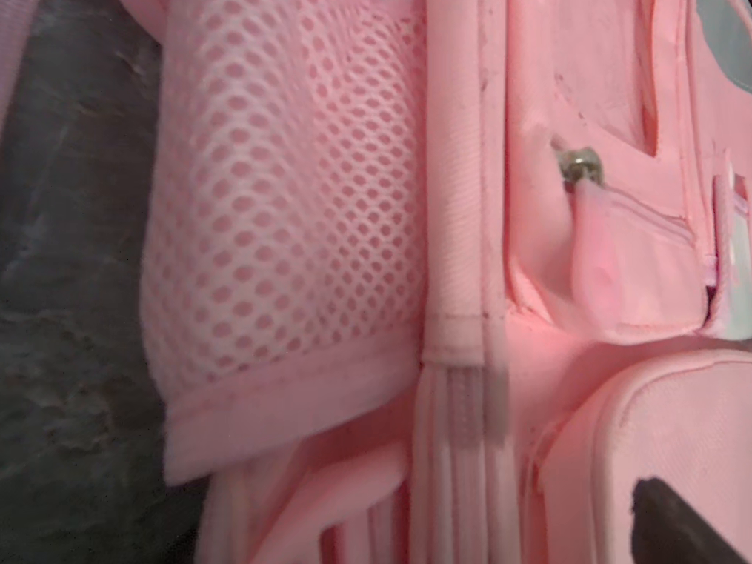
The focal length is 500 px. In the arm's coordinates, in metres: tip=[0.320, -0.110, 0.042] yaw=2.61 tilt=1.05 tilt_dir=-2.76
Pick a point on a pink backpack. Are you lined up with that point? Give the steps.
Pink backpack: pixel (467, 259)
Going straight down, the gripper lands at: (446, 499)
Error right in the picture ≈ -0.013 m (as if seen from straight overhead; perspective puts the point's pixel right of the landing spot)
Error up in the picture ≈ 0.039 m
Picture right, in the arm's axes = (cos(yaw), sin(yaw)) = (cos(2.61), sin(2.61)) = (-0.862, 0.507)
Picture up, in the arm's axes = (-sin(yaw), cos(yaw)) = (-0.507, -0.862)
Move = error right × picture right + error up × picture up = -0.013 × (-0.862, 0.507) + 0.039 × (-0.507, -0.862) = (-0.009, -0.040) m
Goal = tip + move = (0.320, -0.110) + (-0.009, -0.040) = (0.311, -0.150) m
Length of the move = √((-0.009)² + (-0.040)²) = 0.041 m
Lined up (within 0.02 m)? 0.041 ≥ 0.02, so no
